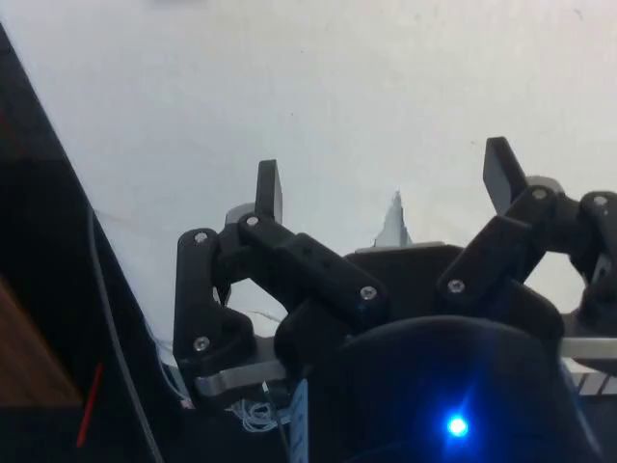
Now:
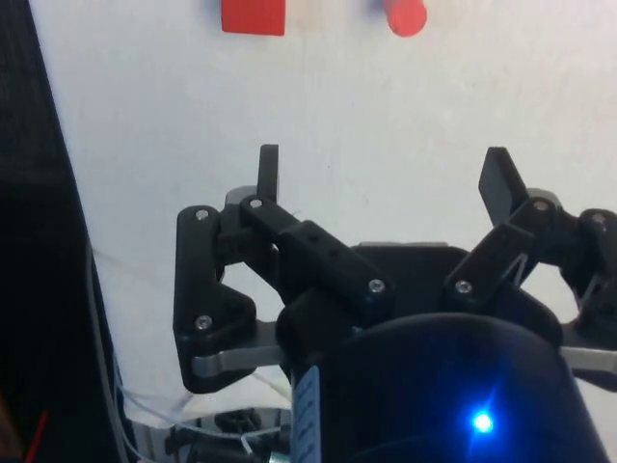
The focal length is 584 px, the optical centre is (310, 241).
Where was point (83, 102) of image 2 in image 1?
[53, 77]
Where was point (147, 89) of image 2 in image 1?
[107, 56]
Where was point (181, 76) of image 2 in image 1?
[134, 40]
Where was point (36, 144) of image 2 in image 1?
hidden
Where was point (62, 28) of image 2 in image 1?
[19, 11]
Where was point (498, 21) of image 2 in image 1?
out of view
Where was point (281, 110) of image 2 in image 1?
[233, 60]
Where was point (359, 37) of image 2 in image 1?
out of view
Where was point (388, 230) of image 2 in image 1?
[363, 164]
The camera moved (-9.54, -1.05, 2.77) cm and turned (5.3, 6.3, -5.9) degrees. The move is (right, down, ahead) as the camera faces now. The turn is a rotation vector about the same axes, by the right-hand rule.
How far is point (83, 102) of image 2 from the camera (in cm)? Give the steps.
In image 1: (53, 77)
Lens distortion: small
With the camera's turn undone = (53, 77) rotated by (-5.3, -6.3, 5.9) degrees = (-4, 97)
Disparity in x = -4 - 83 = -87 px
Pixels from centre = -4 - 310 = -314 px
Depth = (focal length · move right - pixels from centre · move ahead) / disparity = (584 · (-9.54) - (-314) · 2.77) / (-87) = (-5571.36 - (-869.78)) / (-87) = -4701.58 / (-87) = 54.0 cm
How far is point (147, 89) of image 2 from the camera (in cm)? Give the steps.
In image 1: (107, 56)
Lens distortion: small
With the camera's turn undone = (107, 56) rotated by (-5.3, -6.3, 5.9) degrees = (57, 84)
Disparity in x = 57 - 147 = -90 px
Pixels from centre = 57 - 310 = -253 px
Depth = (focal length · move right - pixels from centre · move ahead) / disparity = (584 · (-9.54) - (-253) · 2.77) / (-90) = (-5571.36 - (-700.81)) / (-90) = -4870.55 / (-90) = 54.1 cm
